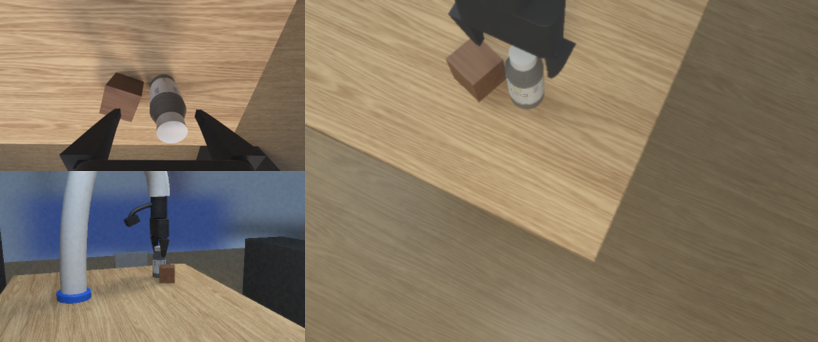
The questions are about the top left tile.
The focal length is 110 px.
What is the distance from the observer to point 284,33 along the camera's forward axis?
0.86 m

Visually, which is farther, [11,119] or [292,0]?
[11,119]

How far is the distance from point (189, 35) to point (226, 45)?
0.193 feet

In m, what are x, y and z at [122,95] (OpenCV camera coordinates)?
(-0.040, 0.013, 0.152)

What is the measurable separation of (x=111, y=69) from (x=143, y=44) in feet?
0.22

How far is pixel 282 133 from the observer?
4.407ft

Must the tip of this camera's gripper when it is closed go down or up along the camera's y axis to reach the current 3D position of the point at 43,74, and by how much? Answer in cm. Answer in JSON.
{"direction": "up", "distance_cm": 5.0}

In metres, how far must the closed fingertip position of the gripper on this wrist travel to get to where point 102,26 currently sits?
0.14

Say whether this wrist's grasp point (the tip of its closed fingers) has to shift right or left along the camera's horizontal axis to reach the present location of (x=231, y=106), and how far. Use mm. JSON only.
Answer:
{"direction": "right", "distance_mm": 148}

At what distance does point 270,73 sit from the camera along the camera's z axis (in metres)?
1.01

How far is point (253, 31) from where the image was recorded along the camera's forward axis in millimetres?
163

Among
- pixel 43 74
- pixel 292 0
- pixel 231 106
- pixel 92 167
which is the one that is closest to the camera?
pixel 92 167

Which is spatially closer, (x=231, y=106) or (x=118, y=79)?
(x=118, y=79)

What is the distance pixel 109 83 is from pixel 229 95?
0.21 m

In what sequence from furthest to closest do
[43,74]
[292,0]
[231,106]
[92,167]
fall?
[231,106]
[43,74]
[292,0]
[92,167]

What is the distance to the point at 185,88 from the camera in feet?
0.66

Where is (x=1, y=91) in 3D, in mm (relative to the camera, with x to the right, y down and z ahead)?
(-272, 12, 204)

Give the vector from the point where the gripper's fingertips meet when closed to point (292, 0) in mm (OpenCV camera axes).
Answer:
(174, -141, 16)

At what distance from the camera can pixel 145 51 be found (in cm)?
17.4

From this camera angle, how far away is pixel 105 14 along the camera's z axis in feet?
0.50

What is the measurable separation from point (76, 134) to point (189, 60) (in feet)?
0.92

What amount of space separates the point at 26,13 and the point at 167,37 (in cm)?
19.2

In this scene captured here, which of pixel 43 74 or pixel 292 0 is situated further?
pixel 43 74

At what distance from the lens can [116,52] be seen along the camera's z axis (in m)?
0.17

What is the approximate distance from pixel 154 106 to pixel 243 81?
174 millimetres

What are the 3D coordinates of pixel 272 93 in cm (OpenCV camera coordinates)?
(116.6, 8.1, 110.1)

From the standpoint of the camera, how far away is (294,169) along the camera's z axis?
1.68m
